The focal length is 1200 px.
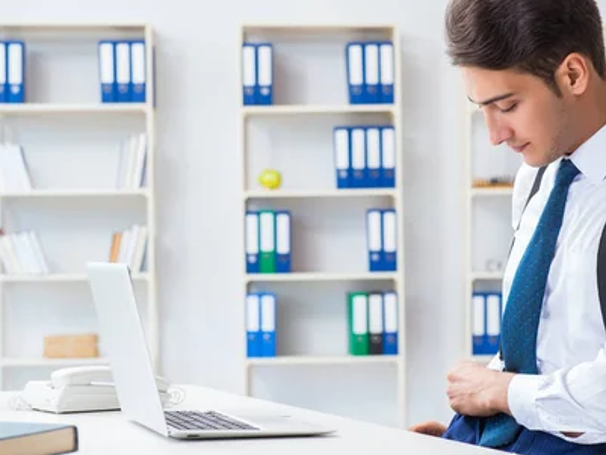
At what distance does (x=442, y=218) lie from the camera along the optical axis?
566 cm

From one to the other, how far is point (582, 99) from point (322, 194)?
3591mm

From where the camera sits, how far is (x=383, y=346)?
5.34m

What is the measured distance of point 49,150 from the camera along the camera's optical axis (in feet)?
18.2

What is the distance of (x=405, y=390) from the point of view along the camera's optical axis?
5562 millimetres

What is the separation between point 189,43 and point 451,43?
158 inches

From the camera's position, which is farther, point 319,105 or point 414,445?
point 319,105

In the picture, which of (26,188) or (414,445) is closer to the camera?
(414,445)

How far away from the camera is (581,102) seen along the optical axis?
171 centimetres

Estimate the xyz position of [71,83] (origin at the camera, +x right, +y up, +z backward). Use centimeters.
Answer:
(-107, 66, -557)

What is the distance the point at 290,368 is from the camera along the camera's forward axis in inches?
221

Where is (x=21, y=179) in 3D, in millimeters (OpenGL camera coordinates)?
(-1241, 213, -5331)

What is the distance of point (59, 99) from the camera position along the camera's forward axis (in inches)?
219

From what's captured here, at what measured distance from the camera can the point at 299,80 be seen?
5.64 metres

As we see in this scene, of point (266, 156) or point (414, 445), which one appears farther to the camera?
point (266, 156)

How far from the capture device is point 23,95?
5.31 m

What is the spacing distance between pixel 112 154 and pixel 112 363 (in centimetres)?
376

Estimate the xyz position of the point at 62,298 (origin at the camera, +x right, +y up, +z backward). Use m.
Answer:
(-1.11, -0.33, -5.54)

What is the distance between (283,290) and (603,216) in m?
3.99

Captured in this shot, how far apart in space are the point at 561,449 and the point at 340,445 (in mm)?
297

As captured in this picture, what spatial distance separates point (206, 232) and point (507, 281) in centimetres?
384
